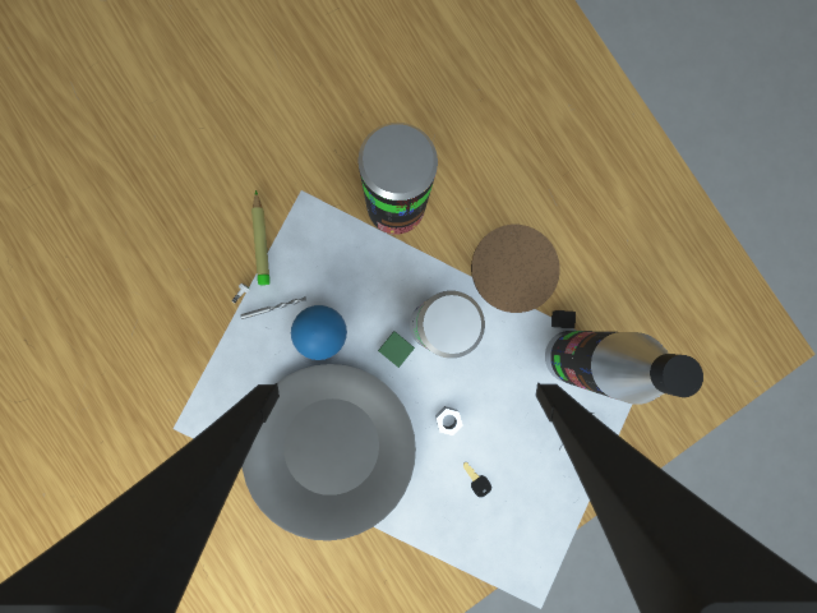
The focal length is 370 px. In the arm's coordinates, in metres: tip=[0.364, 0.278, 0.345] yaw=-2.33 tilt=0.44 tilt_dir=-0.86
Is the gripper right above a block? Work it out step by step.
Block: pixel (396, 349)
Spot straight below the gripper: (396, 348)
Error right in the picture ~ -0.001 m
Error up in the picture ~ -0.001 m
Picture right, in the arm's axes = (cos(yaw), sin(yaw)) = (cos(-2.33), sin(-2.33)) = (-0.688, -0.725)
Picture up, in the arm's axes = (-sin(yaw), cos(yaw)) = (0.725, -0.688)
Move = error right * picture right + error up * picture up = -0.001 * (-0.688, -0.725) + (-0.001) * (0.725, -0.688) = (0.000, 0.001) m
New position = tip + move = (0.364, 0.278) + (0.000, 0.001) = (0.364, 0.279) m
Distance to move = sqrt(0.000**2 + 0.001**2) = 0.001 m
Lined up (within 0.02 m)? 0.001 < 0.02, so yes
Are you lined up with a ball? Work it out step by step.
Ball: pixel (318, 332)
Spot straight below the gripper: (396, 348)
Error right in the picture ~ -0.076 m
Error up in the picture ~ 0.019 m
Picture right, in the arm's axes = (cos(yaw), sin(yaw)) = (cos(-2.33), sin(-2.33)) = (-0.688, -0.725)
Picture up, in the arm's axes = (-sin(yaw), cos(yaw)) = (0.725, -0.688)
Move = error right * picture right + error up * picture up = -0.076 * (-0.688, -0.725) + 0.019 * (0.725, -0.688) = (0.066, 0.042) m
New position = tip + move = (0.364, 0.278) + (0.066, 0.042) = (0.430, 0.320) m
Distance to move = sqrt(0.066**2 + 0.042**2) = 0.078 m
Lined up (within 0.02 m)? 0.078 >= 0.02, so no
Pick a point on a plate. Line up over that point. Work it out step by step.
Plate: pixel (331, 454)
Spot straight below the gripper: (396, 348)
Error right in the picture ~ -0.071 m
Error up in the picture ~ -0.114 m
Picture right, in the arm's axes = (cos(yaw), sin(yaw)) = (cos(-2.33), sin(-2.33)) = (-0.688, -0.725)
Picture up, in the arm's axes = (-sin(yaw), cos(yaw)) = (0.725, -0.688)
Move = error right * picture right + error up * picture up = -0.071 * (-0.688, -0.725) + (-0.114) * (0.725, -0.688) = (-0.034, 0.130) m
New position = tip + move = (0.364, 0.278) + (-0.034, 0.130) = (0.330, 0.408) m
Distance to move = sqrt((-0.034)**2 + 0.130**2) = 0.134 m
Lined up to begin with (within 0.02 m)? 0.134 >= 0.02, so no
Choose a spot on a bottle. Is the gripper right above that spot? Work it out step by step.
Bottle: pixel (622, 365)
Spot straight below the gripper: (396, 348)
Error right in the picture ~ 0.179 m
Error up in the picture ~ -0.008 m
Picture right, in the arm's axes = (cos(yaw), sin(yaw)) = (cos(-2.33), sin(-2.33)) = (-0.688, -0.725)
Picture up, in the arm's axes = (-sin(yaw), cos(yaw)) = (0.725, -0.688)
Move = error right * picture right + error up * picture up = 0.179 * (-0.688, -0.725) + (-0.008) * (0.725, -0.688) = (-0.129, -0.124) m
New position = tip + move = (0.364, 0.278) + (-0.129, -0.124) = (0.235, 0.154) m
Distance to move = sqrt((-0.129)**2 + (-0.124)**2) = 0.179 m
Lined up (within 0.02 m)? 0.179 >= 0.02, so no
